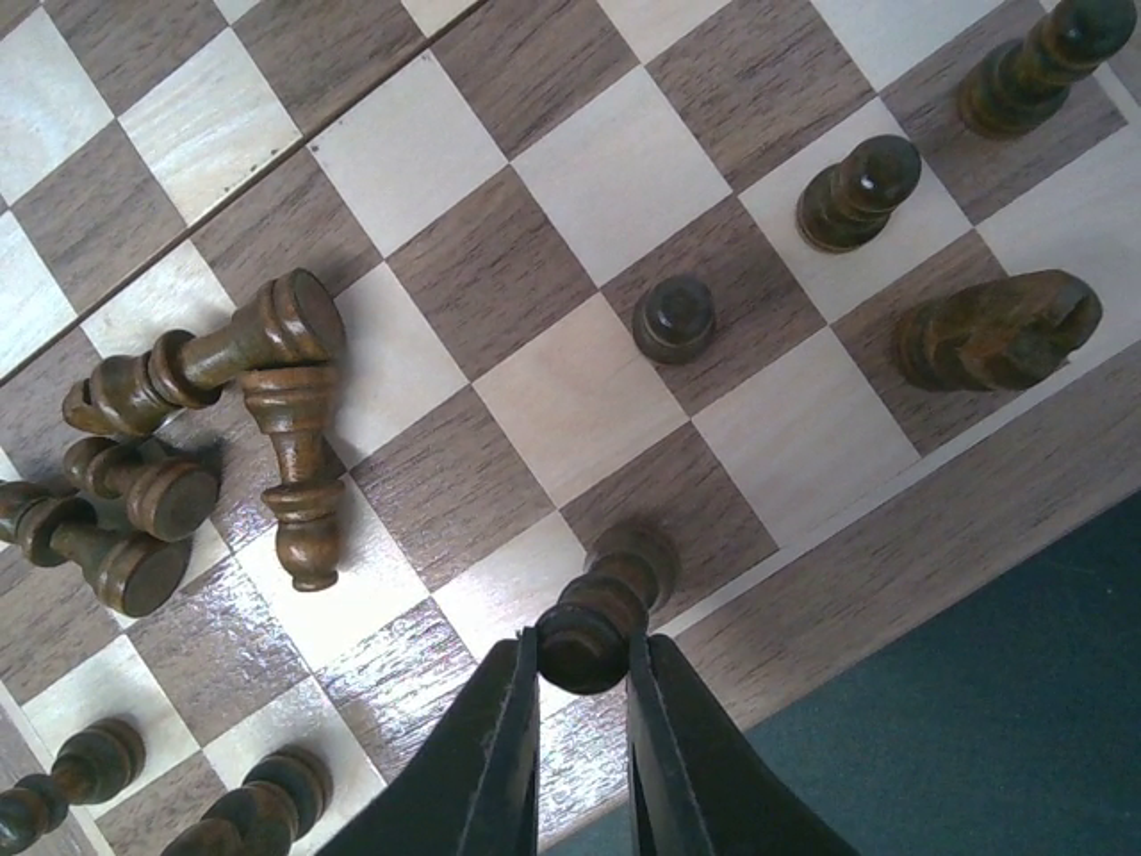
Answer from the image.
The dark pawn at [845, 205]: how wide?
About 0.5 in.
